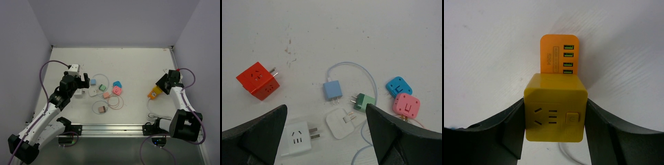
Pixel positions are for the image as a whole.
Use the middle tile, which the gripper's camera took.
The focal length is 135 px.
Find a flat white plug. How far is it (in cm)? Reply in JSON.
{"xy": [340, 123], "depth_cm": 32.4}
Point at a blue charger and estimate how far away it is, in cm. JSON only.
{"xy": [332, 90], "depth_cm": 33.9}
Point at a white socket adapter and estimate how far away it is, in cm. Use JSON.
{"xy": [296, 138], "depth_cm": 25.9}
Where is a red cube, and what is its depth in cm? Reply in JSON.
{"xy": [258, 85], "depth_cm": 28.9}
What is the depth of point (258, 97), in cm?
30.7
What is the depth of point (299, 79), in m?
0.37
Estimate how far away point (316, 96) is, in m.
0.35
